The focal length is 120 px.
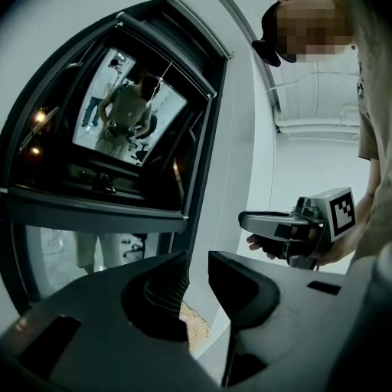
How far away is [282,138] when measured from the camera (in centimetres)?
164.0

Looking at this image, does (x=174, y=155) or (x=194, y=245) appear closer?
(x=194, y=245)

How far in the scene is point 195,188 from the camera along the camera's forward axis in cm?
60.8

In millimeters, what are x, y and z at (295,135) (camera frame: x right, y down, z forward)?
(1647, -1006, 1439)

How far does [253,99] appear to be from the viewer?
1.621ft

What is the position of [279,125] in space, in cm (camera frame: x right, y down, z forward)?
(123.8, -105.5, 132.8)

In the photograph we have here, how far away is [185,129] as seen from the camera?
27.48 inches

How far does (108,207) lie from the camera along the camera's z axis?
13.20 inches

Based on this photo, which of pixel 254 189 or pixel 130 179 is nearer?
pixel 254 189

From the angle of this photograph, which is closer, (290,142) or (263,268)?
(263,268)

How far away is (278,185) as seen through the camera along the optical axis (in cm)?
161.5

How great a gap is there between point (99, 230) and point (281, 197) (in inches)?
81.66

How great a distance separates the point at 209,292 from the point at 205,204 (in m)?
0.456

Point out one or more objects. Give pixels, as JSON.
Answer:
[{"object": "open ceiling", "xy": [312, 92]}]

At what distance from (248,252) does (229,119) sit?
771 millimetres

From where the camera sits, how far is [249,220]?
169 mm

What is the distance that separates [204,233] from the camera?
0.566 metres

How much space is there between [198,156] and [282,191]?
165.5 cm
